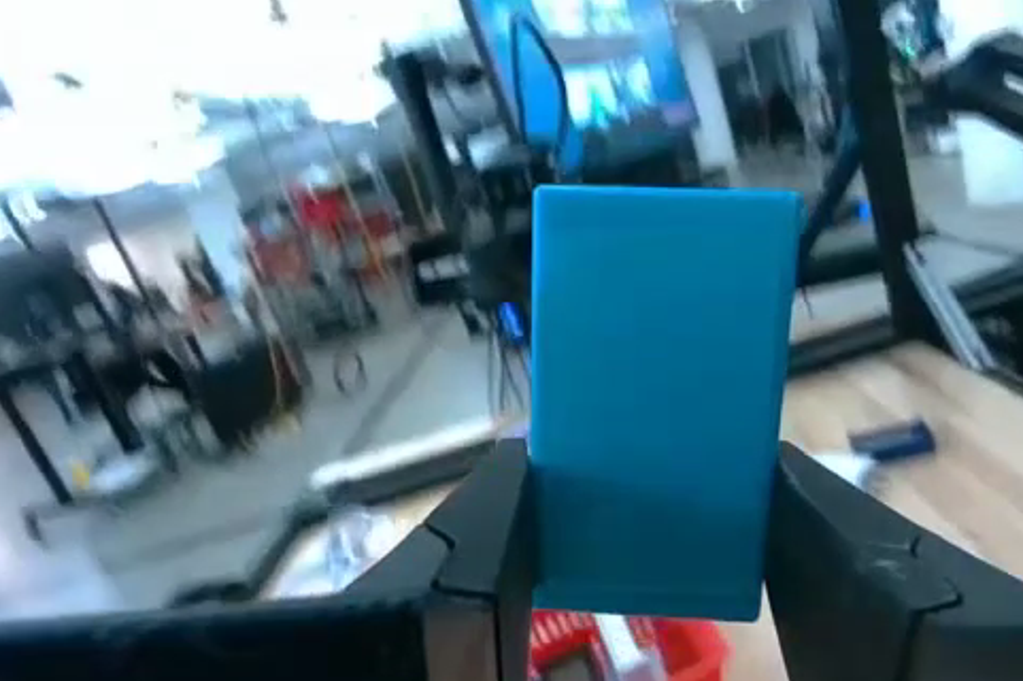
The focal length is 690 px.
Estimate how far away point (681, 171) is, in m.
1.390
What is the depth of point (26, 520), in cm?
383.9
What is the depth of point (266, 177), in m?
4.424
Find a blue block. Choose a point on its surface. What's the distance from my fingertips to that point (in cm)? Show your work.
Where the fingertips would meet: pixel (669, 471), depth ≈ 11.0 cm
Blue block: pixel (664, 262), depth ≈ 8.7 cm
Forward = object depth - fingertip depth = 8.7 - 11.0 = -2.3 cm
Right of the fingertips ≈ -0.3 cm
Down from the fingertips ≈ -3.0 cm
Distance = sqrt(forward^2 + right^2 + down^2) = sqrt((-2.3)^2 + (-0.3)^2 + (-3.0)^2) = 3.8 cm
